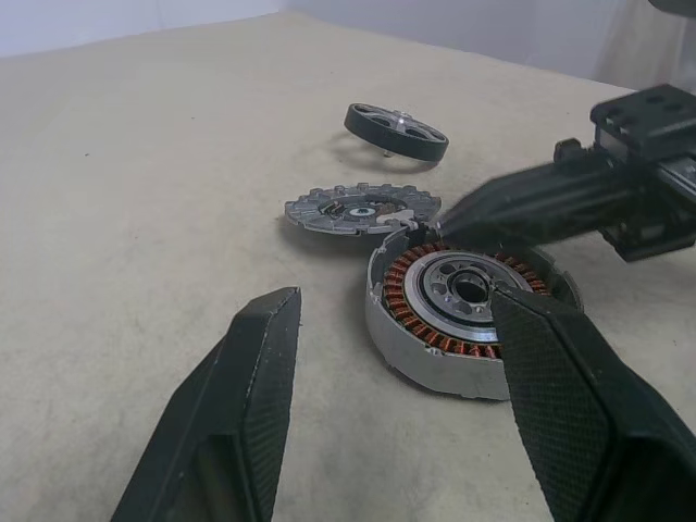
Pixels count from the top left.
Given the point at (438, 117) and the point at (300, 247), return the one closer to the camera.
The point at (300, 247)
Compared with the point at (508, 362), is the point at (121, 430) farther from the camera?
Yes
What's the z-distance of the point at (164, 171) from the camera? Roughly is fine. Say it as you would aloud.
Twenty-nine centimetres
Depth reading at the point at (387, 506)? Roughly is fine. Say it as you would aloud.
Thirteen centimetres
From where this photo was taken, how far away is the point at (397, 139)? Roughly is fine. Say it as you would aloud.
Twenty-eight centimetres
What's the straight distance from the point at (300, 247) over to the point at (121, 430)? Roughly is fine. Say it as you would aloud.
Twelve centimetres
